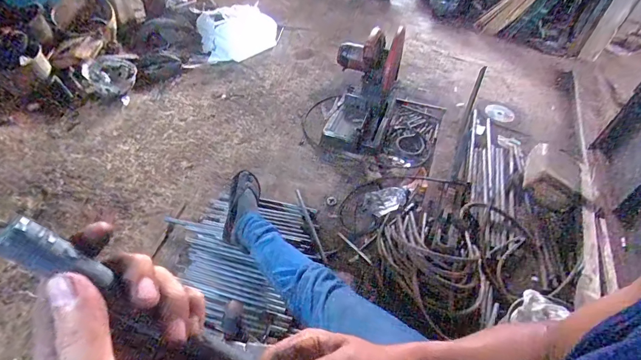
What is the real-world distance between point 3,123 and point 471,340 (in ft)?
6.170

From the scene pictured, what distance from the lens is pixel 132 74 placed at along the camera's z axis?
1669mm

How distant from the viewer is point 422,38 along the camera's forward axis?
2279 millimetres

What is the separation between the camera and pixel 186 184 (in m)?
1.312

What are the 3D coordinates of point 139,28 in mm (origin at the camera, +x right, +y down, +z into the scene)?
(-1035, -871, 2006)

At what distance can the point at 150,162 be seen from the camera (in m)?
1.383

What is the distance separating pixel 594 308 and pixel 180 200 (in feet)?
3.892

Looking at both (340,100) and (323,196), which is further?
(340,100)

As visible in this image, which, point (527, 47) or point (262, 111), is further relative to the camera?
point (527, 47)

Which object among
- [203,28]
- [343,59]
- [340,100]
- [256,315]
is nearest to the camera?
[256,315]

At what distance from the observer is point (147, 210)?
1.202 meters

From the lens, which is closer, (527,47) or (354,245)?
(354,245)

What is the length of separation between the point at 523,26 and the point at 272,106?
72.89 inches

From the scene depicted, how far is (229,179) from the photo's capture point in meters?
1.334

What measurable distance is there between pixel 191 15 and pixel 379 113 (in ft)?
4.336

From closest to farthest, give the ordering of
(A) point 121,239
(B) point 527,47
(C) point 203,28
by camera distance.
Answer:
1. (A) point 121,239
2. (C) point 203,28
3. (B) point 527,47

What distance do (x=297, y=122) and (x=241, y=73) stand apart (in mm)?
576

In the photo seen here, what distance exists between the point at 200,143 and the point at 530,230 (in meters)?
1.321

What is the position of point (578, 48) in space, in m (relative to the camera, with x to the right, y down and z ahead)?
(1.677, -0.853, 2.273)

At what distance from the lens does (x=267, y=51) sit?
7.159 ft

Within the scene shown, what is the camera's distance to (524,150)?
1.575 metres

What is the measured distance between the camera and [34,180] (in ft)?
4.194

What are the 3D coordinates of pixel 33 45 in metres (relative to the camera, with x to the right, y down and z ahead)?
(-1.361, -0.638, 1.661)
